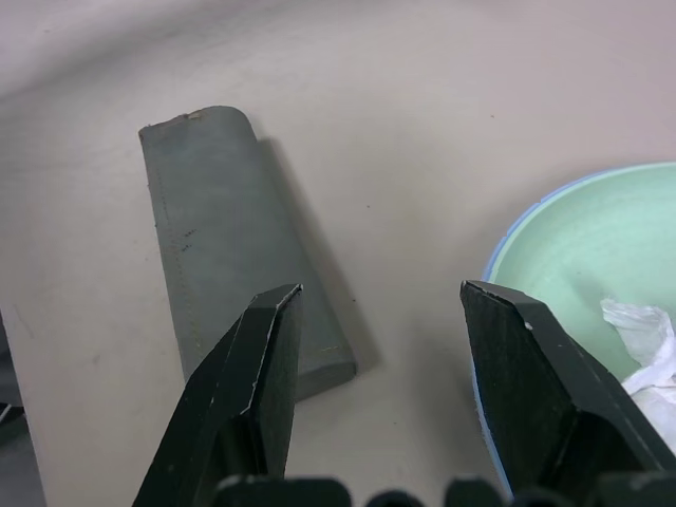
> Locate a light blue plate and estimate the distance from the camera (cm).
(491, 266), 11.7 cm
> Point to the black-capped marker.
I can't find the black-capped marker in this picture.
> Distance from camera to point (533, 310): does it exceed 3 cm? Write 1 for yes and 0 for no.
1
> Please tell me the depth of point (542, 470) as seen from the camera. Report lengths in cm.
6.0 cm
